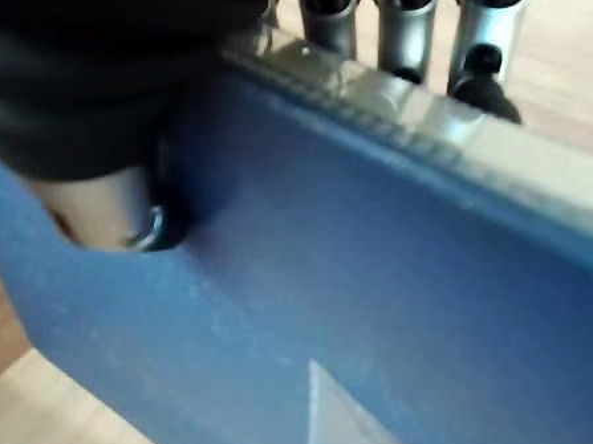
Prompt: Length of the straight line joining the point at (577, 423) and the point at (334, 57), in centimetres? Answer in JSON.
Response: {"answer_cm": 7.5}

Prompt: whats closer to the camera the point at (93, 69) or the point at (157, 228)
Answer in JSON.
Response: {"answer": "point at (93, 69)"}

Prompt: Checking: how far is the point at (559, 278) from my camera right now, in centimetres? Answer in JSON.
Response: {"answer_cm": 5.8}

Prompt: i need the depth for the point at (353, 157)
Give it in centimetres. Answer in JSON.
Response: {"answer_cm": 6.6}

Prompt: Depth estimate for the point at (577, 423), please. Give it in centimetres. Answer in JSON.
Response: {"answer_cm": 6.8}

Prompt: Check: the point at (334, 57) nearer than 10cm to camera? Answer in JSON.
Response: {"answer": true}

